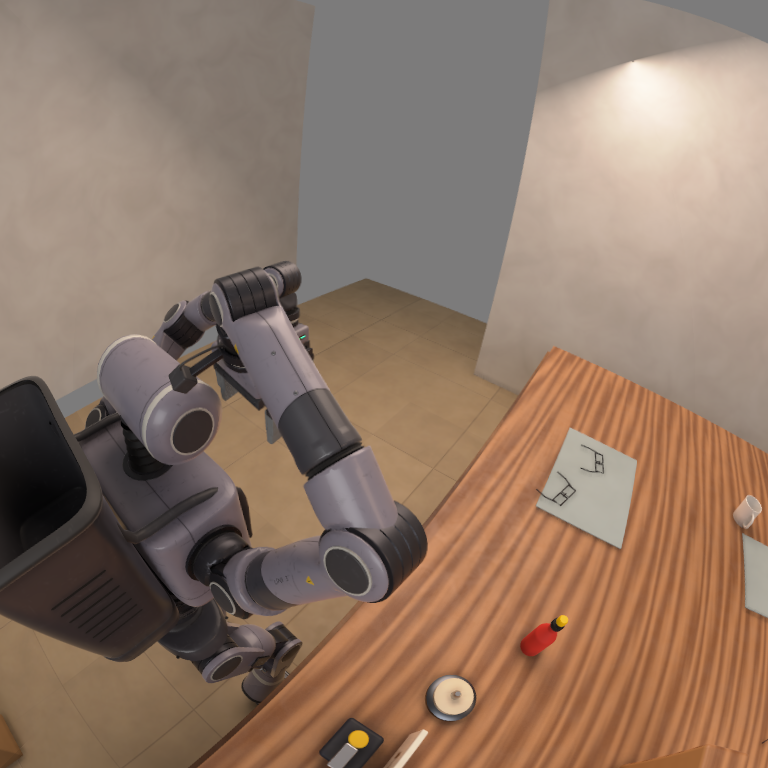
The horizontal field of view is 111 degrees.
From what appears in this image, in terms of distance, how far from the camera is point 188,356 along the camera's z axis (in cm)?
296.5

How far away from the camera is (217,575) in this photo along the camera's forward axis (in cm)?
48.7

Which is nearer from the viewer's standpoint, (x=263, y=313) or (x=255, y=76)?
(x=263, y=313)

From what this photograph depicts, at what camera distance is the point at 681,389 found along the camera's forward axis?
2188 millimetres

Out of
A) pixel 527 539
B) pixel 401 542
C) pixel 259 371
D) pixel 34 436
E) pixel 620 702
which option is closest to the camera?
pixel 401 542

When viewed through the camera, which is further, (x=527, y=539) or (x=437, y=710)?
(x=527, y=539)

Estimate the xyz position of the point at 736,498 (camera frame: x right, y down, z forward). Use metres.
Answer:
(1.424, 0.463, 1.103)

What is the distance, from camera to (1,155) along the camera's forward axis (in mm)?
1275

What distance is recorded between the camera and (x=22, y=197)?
60.45 inches

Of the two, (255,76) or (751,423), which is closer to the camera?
(751,423)

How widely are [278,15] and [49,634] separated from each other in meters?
4.000

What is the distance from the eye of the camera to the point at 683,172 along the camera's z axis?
5.348 feet

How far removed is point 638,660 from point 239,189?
3.807 metres

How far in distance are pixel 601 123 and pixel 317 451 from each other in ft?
8.514

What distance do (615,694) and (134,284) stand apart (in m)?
3.478

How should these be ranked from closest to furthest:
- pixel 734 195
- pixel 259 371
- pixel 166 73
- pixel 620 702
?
pixel 259 371 → pixel 620 702 → pixel 734 195 → pixel 166 73

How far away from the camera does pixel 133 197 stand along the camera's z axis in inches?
88.09

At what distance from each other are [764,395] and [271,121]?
14.497 feet

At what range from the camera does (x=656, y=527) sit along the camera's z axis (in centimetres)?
100.4

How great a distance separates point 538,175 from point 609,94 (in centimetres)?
75.0

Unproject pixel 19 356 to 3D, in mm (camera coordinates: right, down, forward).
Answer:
(-2543, -192, 1930)

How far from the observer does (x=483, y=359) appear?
3075mm

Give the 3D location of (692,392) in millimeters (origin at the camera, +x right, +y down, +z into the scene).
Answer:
(2115, 58, 2142)
